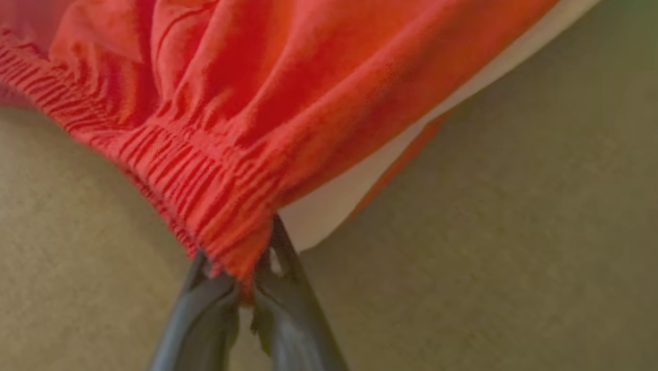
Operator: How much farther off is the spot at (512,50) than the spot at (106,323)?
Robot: 2.4 in
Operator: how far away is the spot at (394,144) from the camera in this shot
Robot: 6.3 in
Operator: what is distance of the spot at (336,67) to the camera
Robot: 6.5 in
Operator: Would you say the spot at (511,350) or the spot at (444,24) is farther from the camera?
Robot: the spot at (444,24)
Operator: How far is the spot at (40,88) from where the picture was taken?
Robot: 6.0 in
